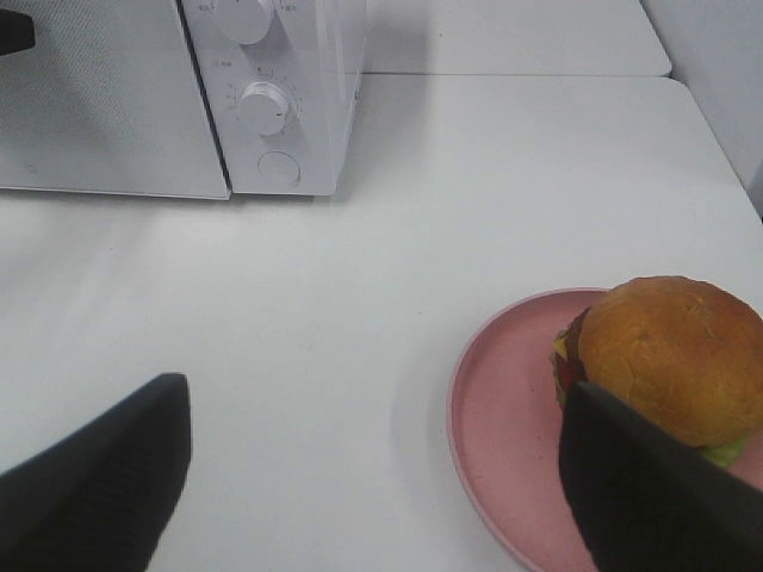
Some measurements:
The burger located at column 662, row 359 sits 22.6 centimeters from the gripper's fingertips.
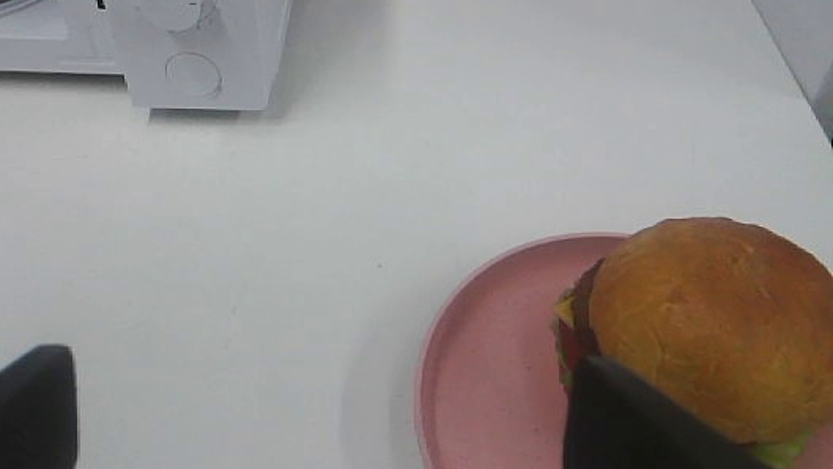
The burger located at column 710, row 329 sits 22.6 centimeters from the gripper's fingertips.
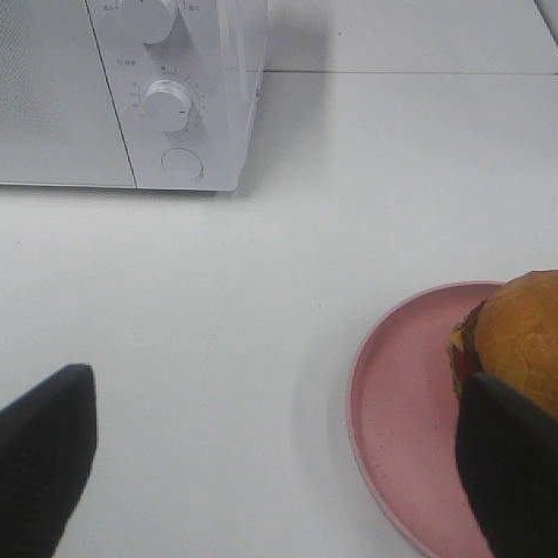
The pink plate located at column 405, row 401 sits 27.2 centimeters from the gripper's fingertips.
